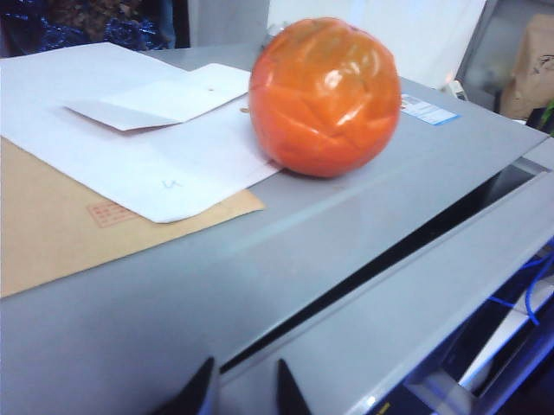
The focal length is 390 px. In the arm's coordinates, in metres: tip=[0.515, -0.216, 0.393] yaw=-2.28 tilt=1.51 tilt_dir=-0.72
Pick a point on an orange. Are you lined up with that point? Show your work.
Orange: at (325, 95)
Where the gripper would land, going straight down: (242, 407)
Error right in the picture: about 0.022 m
Error up in the picture: about 0.106 m
Picture right, in the arm's axes = (cos(yaw), sin(yaw)) = (cos(-2.28), sin(-2.28)) = (-0.651, -0.759)
Picture up, in the arm's axes = (-sin(yaw), cos(yaw)) = (0.759, -0.651)
Move = error right * picture right + error up * picture up = 0.022 * (-0.651, -0.759) + 0.106 * (0.759, -0.651) = (0.066, -0.086) m
Target = tip + move = (0.515, -0.216) + (0.066, -0.086) = (0.581, -0.302) m
Length of the move = sqrt(0.066^2 + (-0.086)^2) = 0.108 m
Lined up (within 0.02 m)? 0.108 >= 0.02, so no
